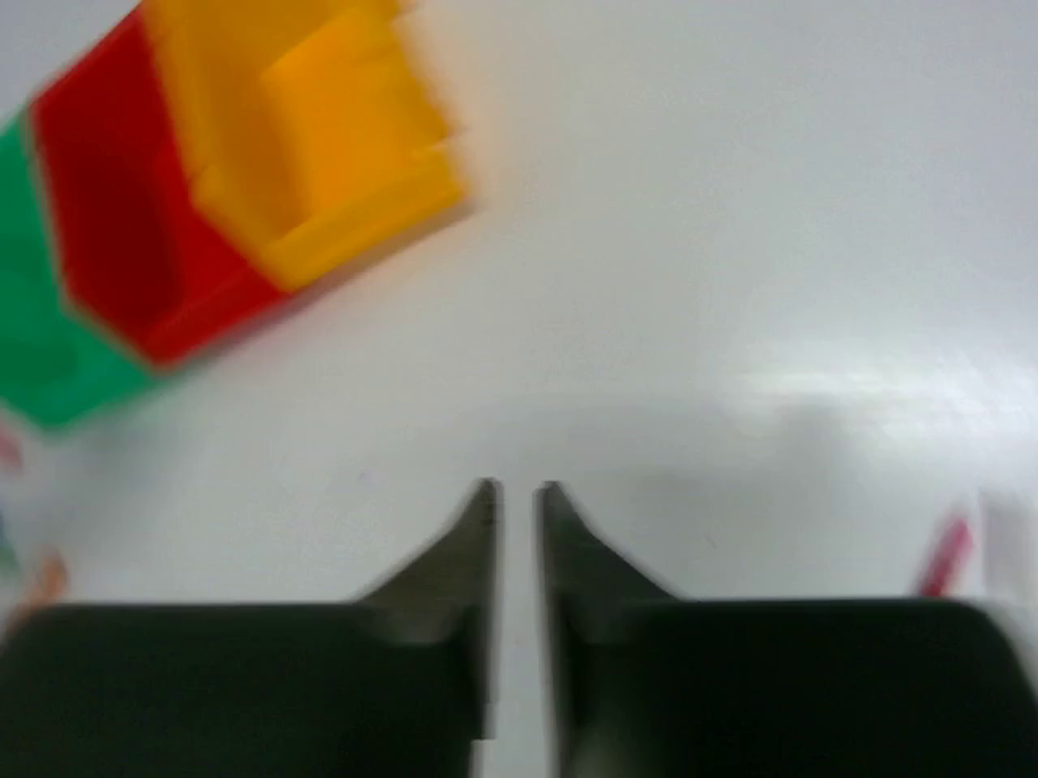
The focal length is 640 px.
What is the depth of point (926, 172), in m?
0.268
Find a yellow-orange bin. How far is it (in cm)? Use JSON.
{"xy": [312, 133], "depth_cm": 39.7}
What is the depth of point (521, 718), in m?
0.329
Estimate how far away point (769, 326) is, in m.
0.290
